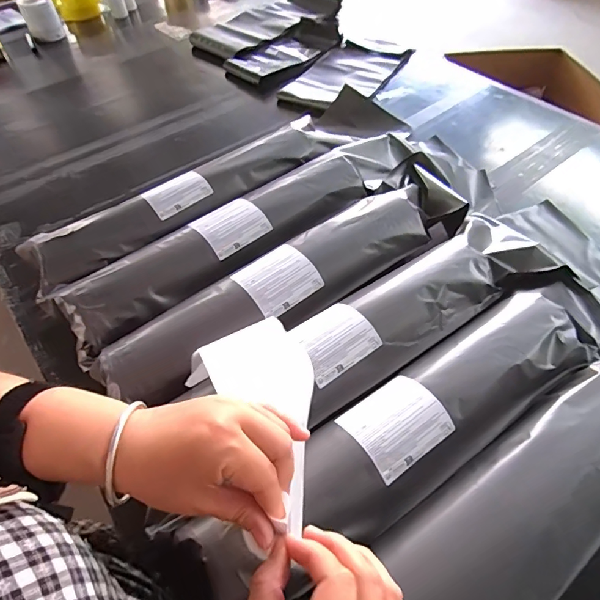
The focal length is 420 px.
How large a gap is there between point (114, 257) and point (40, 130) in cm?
71.2

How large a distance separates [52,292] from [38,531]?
46.5 centimetres

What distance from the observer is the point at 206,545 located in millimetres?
384

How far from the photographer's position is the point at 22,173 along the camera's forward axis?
945 mm

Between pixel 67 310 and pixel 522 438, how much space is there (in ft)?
1.888

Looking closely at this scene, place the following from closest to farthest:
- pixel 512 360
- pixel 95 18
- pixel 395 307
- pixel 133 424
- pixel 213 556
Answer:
pixel 133 424
pixel 213 556
pixel 512 360
pixel 395 307
pixel 95 18

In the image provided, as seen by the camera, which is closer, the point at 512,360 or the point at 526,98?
the point at 512,360

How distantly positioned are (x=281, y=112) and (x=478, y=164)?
0.500m

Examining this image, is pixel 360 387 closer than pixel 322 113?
Yes

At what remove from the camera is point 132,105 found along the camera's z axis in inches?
44.01

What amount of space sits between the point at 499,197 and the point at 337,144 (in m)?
0.339

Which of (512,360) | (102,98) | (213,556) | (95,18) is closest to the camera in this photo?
(213,556)

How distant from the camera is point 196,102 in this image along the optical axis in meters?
1.096

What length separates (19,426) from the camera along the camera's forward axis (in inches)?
11.00

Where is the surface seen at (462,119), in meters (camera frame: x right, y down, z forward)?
(0.385, -0.428, 1.008)

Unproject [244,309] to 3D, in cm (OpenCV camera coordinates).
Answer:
(-7.3, 1.2, 55.8)

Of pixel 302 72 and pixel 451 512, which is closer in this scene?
pixel 451 512

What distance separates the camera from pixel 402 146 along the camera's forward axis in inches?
35.87

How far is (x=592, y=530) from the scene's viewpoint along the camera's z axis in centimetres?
40.9

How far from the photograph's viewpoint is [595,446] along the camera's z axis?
43.1 cm

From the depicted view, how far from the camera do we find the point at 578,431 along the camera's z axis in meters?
0.441

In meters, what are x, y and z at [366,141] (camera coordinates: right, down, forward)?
(0.134, -0.318, 0.852)

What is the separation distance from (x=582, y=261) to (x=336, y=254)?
453mm
